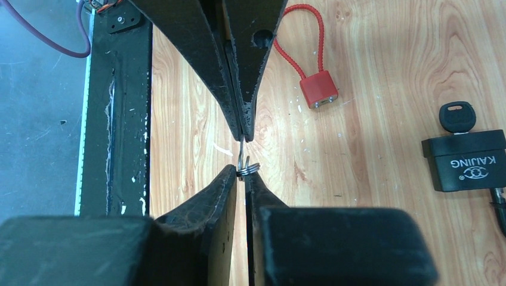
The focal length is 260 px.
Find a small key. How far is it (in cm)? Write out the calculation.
Position in the image: (457, 115)
Edge pixels: (456, 102), (458, 133)
Span in the image = sqrt((458 - 456)^2 + (133 - 102)^2) = 31 px
Physical span ≈ 2.9 cm
Distance from the camera = focal length * physical span / span in the image = 260 * 2.9 / 31 = 24.3 cm
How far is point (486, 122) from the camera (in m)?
0.236
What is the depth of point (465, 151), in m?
0.215
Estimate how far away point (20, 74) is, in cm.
49.0
